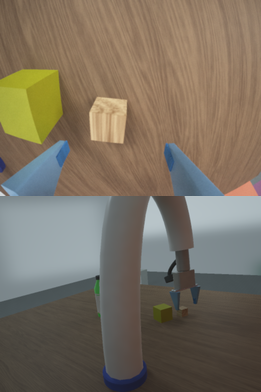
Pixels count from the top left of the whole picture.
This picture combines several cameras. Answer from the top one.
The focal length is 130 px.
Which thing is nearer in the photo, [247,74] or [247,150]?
[247,74]

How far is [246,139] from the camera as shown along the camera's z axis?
5.88 inches

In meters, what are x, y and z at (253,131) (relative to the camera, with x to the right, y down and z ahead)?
(0.191, 0.052, 0.143)

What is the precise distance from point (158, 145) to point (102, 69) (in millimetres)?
101

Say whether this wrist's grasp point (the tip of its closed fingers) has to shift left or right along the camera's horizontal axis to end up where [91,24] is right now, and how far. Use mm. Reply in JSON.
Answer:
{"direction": "left", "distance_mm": 18}

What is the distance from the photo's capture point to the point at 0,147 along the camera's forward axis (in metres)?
0.159

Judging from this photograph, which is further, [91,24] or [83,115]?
[83,115]

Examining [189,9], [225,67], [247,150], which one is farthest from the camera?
[247,150]

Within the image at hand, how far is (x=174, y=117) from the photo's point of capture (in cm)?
12.6

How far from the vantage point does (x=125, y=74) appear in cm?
10.8

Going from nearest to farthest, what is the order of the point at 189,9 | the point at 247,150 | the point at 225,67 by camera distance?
the point at 189,9
the point at 225,67
the point at 247,150

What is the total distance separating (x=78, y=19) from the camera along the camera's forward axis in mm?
87

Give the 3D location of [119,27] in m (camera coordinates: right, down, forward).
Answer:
(-0.008, -0.053, 0.091)

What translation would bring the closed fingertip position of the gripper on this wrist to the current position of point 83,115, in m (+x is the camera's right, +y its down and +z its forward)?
(-0.033, -0.023, 0.025)

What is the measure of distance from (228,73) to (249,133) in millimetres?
123

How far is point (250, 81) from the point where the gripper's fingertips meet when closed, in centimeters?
16.1

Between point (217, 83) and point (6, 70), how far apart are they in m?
0.221

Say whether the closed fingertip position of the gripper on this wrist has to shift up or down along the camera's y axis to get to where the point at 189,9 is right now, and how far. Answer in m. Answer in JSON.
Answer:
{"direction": "up", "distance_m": 0.110}

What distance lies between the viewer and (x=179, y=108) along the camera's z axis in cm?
12.2

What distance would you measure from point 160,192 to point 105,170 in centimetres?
12.1

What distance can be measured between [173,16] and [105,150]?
0.149 metres

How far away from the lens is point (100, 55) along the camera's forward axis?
101mm

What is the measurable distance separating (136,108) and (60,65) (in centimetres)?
7.7

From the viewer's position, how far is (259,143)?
0.160m

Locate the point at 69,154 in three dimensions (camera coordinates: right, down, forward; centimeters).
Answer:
(-7.7, 7.2, 14.9)

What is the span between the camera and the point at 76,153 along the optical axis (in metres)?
0.148
